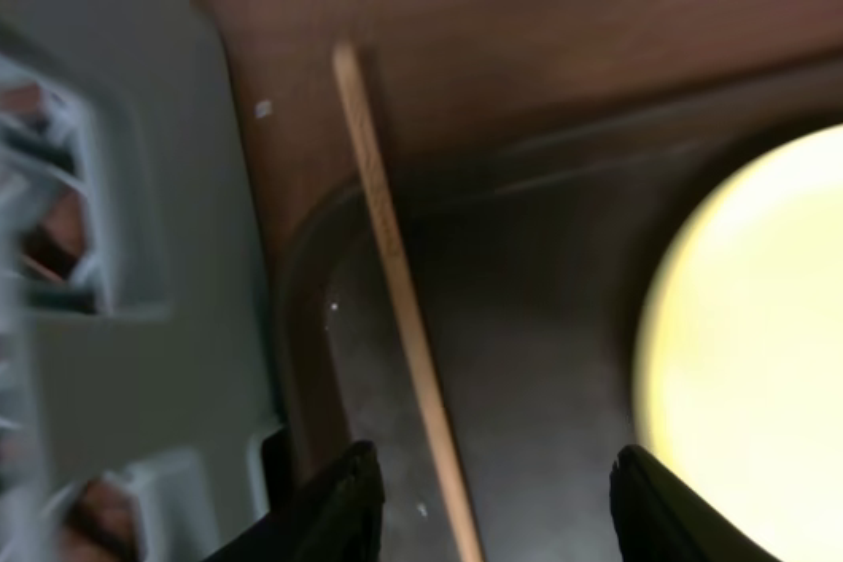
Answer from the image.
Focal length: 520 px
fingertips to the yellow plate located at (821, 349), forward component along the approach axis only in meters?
0.080 meters
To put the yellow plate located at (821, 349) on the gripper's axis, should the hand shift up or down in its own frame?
down
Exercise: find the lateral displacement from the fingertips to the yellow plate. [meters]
right by 0.113 meters
